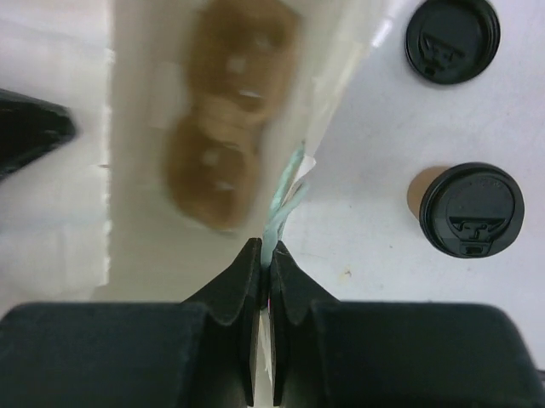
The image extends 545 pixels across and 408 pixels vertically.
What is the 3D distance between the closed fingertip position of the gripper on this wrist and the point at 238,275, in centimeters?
5.2

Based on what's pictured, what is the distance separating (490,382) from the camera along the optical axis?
29 mm

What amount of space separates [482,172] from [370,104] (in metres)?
0.138

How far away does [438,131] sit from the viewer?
0.374 m

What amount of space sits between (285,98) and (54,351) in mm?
352

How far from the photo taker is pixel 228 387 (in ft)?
0.205

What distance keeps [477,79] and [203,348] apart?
42.1cm

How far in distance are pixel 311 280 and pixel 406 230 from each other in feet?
1.139

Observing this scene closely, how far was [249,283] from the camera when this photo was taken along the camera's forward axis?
3.64 inches

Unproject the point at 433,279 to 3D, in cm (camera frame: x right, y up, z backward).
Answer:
(20.4, -9.6, -41.8)

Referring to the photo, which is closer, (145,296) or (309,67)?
(309,67)

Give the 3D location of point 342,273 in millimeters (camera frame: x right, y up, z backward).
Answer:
(91, -89, -421)

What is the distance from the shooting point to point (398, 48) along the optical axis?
0.355 metres

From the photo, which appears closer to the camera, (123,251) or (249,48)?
(249,48)

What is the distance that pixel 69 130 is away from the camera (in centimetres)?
12.1

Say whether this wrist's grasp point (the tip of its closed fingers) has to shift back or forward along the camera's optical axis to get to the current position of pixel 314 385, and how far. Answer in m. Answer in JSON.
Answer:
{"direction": "back", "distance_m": 0.107}

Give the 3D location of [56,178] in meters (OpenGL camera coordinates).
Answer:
(-0.080, 0.009, -0.124)

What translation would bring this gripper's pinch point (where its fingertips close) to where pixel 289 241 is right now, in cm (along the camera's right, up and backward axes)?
(2.7, -2.9, -26.4)

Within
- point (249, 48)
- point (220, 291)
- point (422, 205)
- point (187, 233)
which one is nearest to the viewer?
point (220, 291)

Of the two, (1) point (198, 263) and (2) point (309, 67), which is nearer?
(2) point (309, 67)

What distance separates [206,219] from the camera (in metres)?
0.402

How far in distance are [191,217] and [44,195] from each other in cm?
28.6

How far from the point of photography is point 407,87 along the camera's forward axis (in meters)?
0.364

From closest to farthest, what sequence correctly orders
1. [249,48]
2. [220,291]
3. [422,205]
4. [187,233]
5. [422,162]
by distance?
[220,291]
[422,205]
[249,48]
[422,162]
[187,233]

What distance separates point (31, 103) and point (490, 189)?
32.6 cm

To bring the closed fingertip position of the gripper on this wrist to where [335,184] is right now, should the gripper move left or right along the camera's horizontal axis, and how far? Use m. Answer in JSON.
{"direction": "right", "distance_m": 0.079}

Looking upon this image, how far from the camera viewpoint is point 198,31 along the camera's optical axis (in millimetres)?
345
